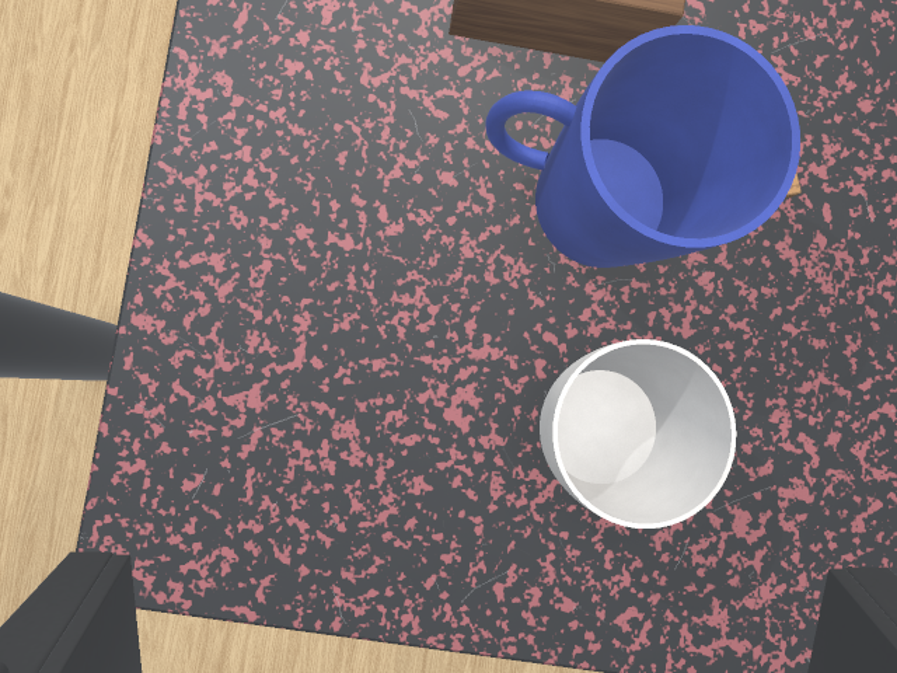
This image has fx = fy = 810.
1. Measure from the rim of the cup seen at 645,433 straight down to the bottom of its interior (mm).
68 millimetres
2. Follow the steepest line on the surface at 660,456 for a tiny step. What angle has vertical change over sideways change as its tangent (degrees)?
73°
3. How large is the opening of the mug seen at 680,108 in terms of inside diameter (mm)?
91 millimetres
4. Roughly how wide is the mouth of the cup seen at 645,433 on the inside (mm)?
86 millimetres
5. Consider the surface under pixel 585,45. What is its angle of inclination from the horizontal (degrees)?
90°
